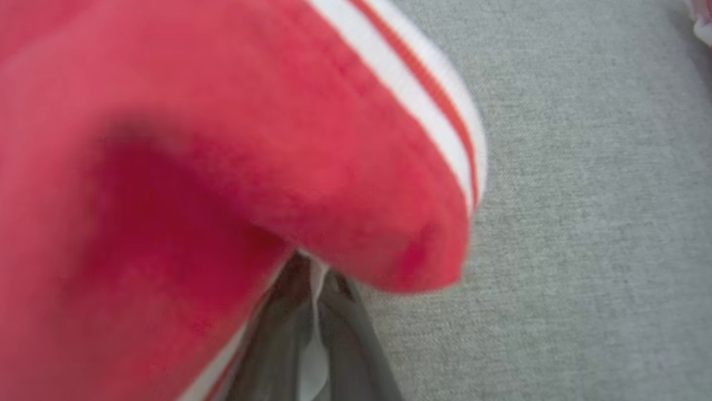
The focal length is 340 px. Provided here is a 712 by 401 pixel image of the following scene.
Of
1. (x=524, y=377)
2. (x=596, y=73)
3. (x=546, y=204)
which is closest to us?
(x=524, y=377)

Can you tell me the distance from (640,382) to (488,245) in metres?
0.055

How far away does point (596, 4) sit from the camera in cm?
14.9

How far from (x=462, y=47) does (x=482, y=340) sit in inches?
3.97

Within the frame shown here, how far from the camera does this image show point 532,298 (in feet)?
0.315

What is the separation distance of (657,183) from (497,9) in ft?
0.277

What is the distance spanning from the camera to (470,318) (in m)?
0.092

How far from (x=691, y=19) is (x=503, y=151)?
11.8cm

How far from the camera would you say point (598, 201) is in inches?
4.34

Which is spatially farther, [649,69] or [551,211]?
[649,69]

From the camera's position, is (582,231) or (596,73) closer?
(582,231)

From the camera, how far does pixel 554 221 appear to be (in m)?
0.106

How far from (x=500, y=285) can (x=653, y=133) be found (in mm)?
81

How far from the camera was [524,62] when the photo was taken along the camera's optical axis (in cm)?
13.0

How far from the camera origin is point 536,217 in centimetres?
10.6

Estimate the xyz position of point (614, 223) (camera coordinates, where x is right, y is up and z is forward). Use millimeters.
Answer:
(79, -7, 108)

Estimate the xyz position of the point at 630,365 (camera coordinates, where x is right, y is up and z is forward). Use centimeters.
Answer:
(7.6, -4.6, 9.2)

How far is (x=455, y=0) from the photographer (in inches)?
5.56

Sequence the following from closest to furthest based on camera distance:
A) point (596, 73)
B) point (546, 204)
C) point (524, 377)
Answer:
point (524, 377)
point (546, 204)
point (596, 73)

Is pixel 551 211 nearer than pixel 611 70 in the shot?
Yes

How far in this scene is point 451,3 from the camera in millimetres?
140

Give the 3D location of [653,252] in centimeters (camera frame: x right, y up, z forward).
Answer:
(9.0, -1.6, 10.6)

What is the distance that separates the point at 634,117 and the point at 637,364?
83 millimetres
